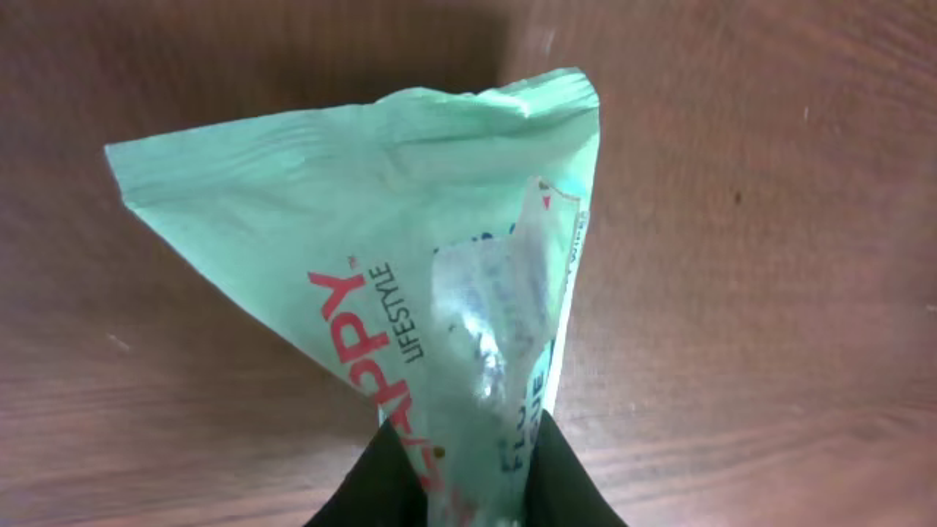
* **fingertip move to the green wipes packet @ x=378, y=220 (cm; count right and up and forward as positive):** -2, +4, +1
